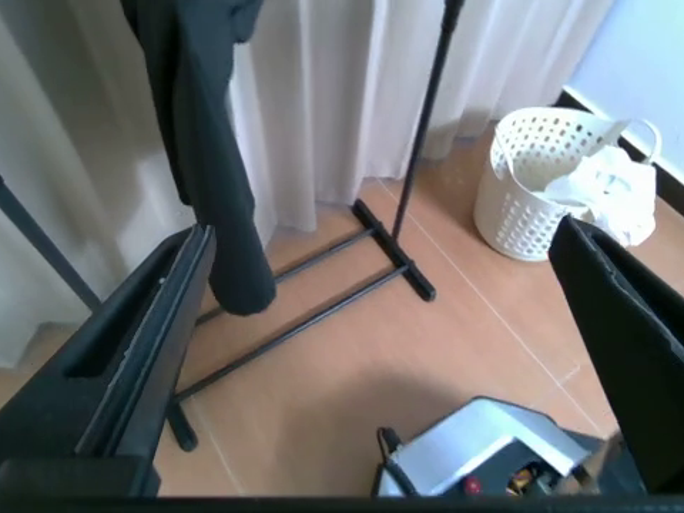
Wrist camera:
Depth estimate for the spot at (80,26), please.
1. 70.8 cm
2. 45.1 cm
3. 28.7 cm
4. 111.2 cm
1
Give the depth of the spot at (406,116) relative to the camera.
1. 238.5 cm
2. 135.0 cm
2
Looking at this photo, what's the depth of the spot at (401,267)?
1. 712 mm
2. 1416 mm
2
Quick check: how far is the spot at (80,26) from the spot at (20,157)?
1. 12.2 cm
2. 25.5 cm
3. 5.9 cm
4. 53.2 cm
2
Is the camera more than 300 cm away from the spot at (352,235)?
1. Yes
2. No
2
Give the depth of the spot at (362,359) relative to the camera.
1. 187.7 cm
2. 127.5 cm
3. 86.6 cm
2
